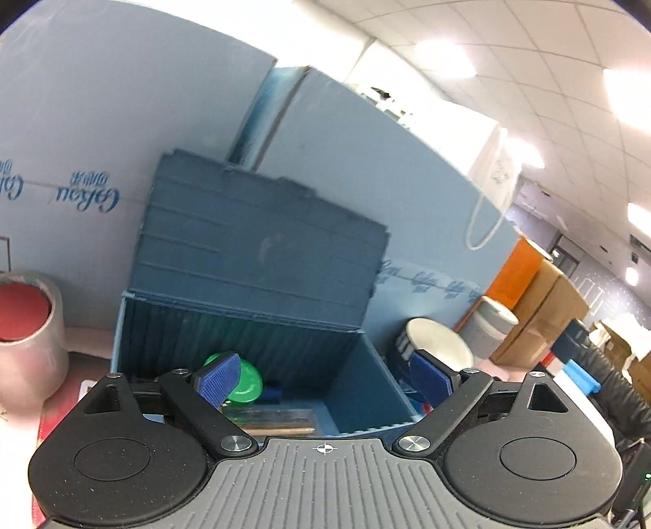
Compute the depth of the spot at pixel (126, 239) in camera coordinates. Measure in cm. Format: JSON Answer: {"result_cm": 20.0}
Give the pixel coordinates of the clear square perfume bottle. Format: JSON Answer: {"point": null}
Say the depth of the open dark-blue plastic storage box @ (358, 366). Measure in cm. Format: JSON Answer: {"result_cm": 27.4}
